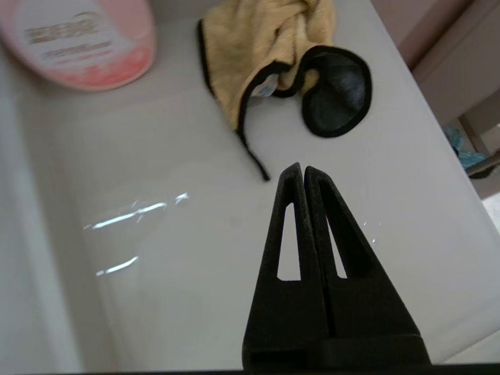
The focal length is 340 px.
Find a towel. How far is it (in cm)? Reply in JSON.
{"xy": [270, 55], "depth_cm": 28.4}
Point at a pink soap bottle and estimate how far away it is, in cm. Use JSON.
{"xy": [96, 26], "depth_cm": 24.2}
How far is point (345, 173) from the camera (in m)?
0.318
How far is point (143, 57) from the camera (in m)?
0.302
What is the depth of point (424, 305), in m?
0.293
